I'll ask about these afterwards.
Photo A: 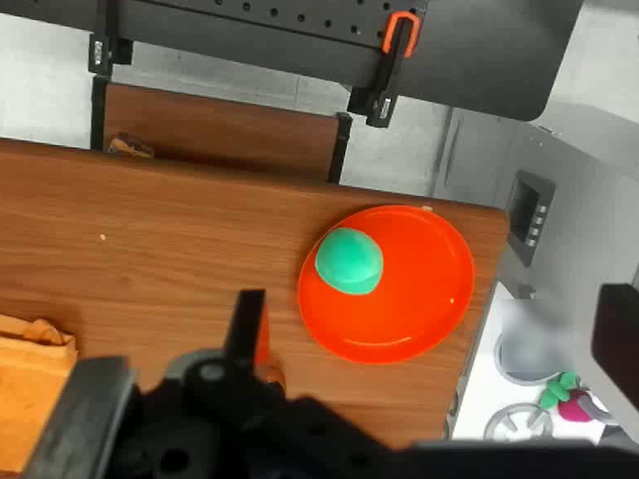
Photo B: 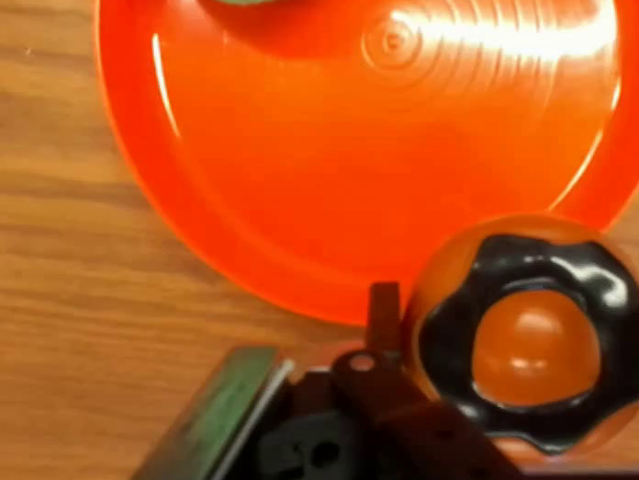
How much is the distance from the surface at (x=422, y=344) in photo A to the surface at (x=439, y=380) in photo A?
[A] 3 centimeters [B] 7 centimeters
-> [B] 7 centimeters
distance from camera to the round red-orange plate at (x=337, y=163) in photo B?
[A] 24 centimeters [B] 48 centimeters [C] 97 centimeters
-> [A] 24 centimeters
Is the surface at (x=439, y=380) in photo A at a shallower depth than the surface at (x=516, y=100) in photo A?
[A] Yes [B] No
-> [B] No
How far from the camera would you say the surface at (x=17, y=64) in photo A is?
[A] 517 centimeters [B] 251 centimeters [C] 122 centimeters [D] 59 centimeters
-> [C] 122 centimeters
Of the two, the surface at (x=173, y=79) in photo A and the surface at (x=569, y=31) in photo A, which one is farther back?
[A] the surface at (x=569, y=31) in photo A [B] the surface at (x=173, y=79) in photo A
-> [B] the surface at (x=173, y=79) in photo A
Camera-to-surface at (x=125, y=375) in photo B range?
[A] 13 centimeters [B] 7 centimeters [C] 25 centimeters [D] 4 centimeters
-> [C] 25 centimeters
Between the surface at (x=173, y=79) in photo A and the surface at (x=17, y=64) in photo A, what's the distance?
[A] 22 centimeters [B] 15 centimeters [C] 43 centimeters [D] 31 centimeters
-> [D] 31 centimeters
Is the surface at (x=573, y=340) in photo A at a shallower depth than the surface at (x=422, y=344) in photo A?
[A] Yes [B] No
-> [B] No
